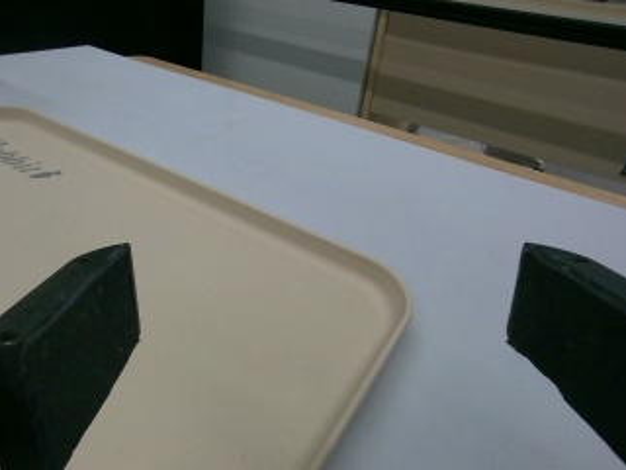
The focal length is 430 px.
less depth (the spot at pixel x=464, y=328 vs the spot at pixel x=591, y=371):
spot at pixel x=591, y=371
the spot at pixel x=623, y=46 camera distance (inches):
34.2
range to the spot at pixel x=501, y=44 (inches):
48.1
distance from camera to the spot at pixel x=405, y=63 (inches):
54.2
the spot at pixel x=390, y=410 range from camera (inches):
6.6
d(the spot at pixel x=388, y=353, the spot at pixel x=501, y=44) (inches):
51.1
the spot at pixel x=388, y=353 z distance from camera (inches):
6.9
